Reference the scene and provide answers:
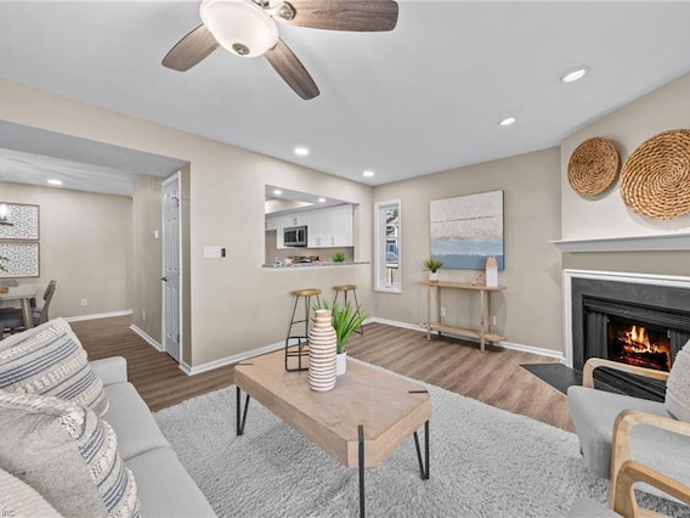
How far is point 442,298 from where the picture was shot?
14.0 ft

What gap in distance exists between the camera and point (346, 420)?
1304 mm

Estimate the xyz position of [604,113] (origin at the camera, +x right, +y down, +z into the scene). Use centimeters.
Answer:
(236, -132, 245)

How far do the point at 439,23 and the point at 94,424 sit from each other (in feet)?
7.28

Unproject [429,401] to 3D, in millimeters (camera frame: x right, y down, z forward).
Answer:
(453, 755, 1480)

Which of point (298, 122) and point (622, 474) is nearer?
point (622, 474)

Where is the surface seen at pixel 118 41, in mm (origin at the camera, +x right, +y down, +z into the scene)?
(-1318, -1272, 1756)

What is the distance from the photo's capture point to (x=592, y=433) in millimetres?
1250

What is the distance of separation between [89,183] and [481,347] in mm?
6530

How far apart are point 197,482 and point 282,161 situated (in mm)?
3369

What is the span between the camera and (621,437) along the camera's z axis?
110cm

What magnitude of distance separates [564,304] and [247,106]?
3.68 m

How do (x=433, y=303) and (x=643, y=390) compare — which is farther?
(x=433, y=303)

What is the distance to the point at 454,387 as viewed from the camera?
8.46 ft

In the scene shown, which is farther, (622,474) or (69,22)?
(69,22)

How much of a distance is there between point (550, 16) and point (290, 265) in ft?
11.0

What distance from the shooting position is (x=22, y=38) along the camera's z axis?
175 cm

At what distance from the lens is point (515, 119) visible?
8.51 ft

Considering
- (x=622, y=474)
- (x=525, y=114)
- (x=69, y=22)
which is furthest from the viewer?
(x=525, y=114)

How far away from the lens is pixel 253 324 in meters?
3.53

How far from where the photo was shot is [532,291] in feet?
11.2

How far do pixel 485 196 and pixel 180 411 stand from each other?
405cm

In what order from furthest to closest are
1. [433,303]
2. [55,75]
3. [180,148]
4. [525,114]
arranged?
[433,303]
[180,148]
[525,114]
[55,75]
